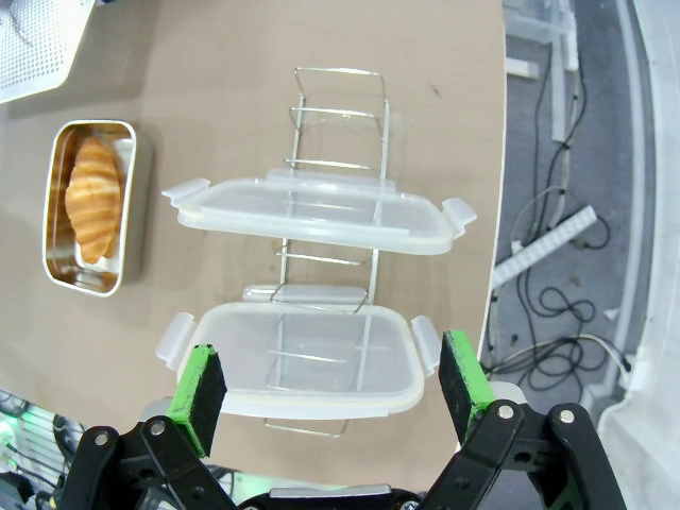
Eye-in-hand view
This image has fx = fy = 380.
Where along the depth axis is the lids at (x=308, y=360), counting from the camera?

0.292 m

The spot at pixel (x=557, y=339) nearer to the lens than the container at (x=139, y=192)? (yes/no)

no

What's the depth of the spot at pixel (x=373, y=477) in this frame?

0.411 m

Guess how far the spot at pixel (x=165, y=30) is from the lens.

0.364 m

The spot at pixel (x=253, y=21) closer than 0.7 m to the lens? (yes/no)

yes

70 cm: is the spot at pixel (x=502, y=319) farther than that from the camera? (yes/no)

yes

